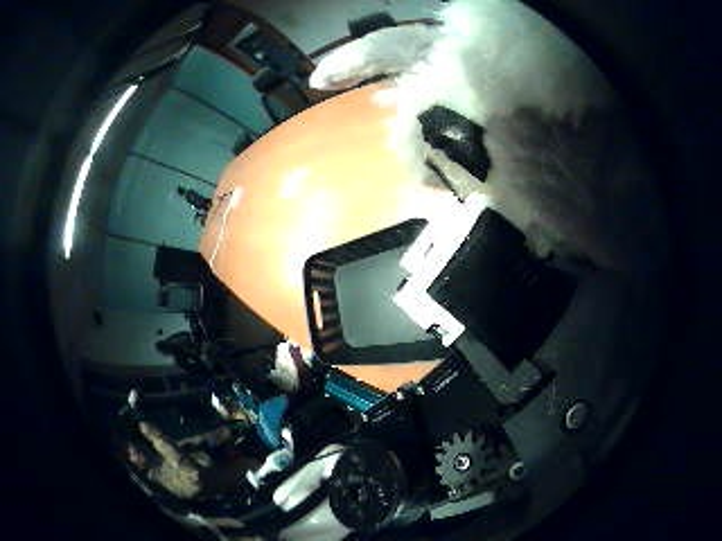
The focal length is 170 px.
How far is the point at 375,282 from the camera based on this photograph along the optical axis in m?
0.50

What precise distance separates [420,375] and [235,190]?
69.84 inches

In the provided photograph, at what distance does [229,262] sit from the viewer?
1.02m

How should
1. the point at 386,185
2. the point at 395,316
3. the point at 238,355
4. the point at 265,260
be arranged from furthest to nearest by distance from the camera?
the point at 238,355, the point at 265,260, the point at 386,185, the point at 395,316

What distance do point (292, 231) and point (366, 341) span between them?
55.3 centimetres

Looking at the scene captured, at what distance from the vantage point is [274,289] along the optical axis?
726 mm

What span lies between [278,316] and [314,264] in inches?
14.78

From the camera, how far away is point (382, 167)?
549 millimetres

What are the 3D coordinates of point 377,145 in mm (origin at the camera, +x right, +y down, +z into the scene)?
(74, -470, 572)

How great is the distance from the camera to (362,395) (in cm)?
50.8

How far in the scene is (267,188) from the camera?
2.966 feet

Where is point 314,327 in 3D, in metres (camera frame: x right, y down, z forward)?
(-0.120, 0.169, 0.438)

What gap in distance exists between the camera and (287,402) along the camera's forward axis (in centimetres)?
53.8

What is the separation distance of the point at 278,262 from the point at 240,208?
2.422 feet

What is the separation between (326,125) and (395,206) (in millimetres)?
699

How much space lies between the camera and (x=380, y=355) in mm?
383

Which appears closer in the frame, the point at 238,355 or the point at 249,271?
the point at 249,271

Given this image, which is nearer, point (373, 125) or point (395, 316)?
point (395, 316)

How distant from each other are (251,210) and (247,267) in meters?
0.38

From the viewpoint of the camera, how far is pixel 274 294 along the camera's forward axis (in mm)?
725

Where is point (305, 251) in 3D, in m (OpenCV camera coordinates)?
(-0.213, -0.059, 0.660)

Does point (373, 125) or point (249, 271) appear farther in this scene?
point (249, 271)

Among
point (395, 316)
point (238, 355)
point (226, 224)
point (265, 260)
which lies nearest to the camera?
point (395, 316)
